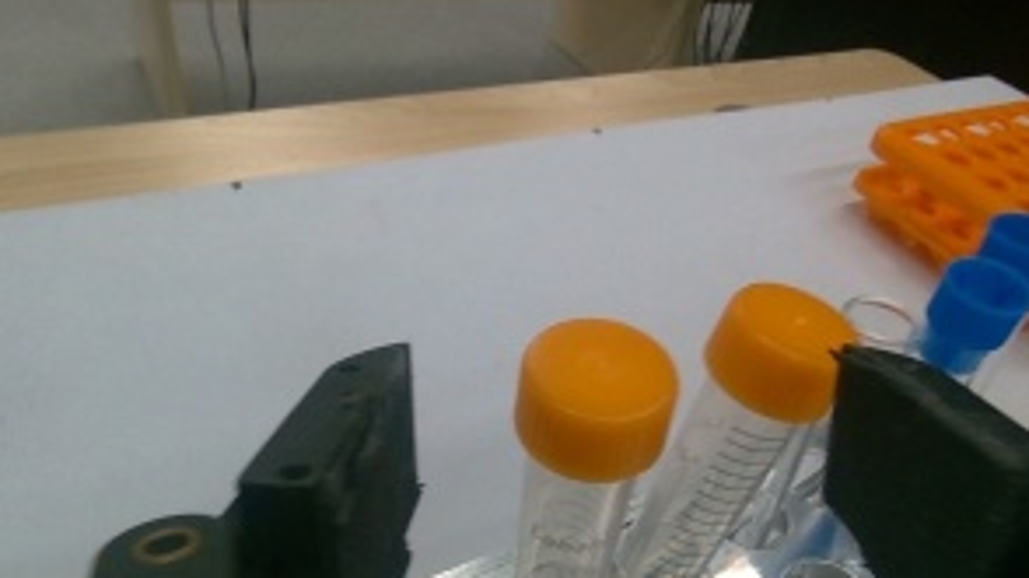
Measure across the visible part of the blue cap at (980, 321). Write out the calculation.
True size ~ 1.4 cm
Endpoints: (936, 297), (1006, 336)
Apparent size = sqrt((1006 - 936)**2 + (336 - 297)**2) = 80 px
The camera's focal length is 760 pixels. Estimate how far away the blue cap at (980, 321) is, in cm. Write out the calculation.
Depth = focal length * true size / apparent size = 760 * 1.4 / 80 = 13.3 cm
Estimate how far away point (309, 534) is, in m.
0.07
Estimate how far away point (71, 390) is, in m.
0.24
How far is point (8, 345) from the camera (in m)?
0.25
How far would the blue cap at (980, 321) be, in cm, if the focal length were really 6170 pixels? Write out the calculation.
Depth = focal length * true size / apparent size = 6170 * 1.4 / 80 = 108.0 cm
